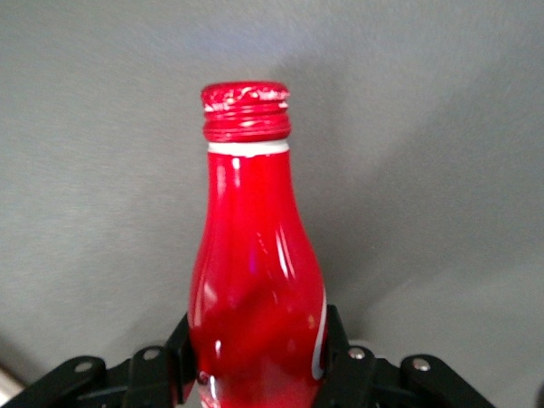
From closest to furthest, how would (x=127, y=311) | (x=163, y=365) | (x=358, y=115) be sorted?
1. (x=163, y=365)
2. (x=358, y=115)
3. (x=127, y=311)

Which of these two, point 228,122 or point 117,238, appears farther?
point 117,238

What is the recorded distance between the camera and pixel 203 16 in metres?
0.14

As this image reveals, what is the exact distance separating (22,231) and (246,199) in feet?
0.40

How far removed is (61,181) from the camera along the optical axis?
0.523 ft

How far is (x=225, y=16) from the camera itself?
0.459 feet

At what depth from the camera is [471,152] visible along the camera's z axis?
0.15m

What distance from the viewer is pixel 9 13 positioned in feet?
0.47

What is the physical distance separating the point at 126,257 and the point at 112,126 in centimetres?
6.1

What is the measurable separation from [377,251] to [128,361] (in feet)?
0.36

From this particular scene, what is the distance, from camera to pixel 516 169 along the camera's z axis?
0.15m

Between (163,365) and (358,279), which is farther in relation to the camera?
(358,279)

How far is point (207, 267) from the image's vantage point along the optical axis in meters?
0.12

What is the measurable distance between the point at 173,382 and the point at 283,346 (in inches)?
1.40

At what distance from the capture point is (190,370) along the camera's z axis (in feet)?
0.40

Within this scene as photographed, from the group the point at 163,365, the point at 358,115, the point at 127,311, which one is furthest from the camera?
the point at 127,311

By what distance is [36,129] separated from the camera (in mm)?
154

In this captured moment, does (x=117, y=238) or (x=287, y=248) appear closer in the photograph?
(x=287, y=248)

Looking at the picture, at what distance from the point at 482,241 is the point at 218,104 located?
0.13m

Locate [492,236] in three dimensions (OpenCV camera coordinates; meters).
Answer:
(0.102, 0.015, 0.158)

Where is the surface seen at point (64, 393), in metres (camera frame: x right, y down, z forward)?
(-0.054, 0.049, 0.091)

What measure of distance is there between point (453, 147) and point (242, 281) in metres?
0.11

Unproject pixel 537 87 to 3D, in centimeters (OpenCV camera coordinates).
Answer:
(11.2, -4.9, 14.2)
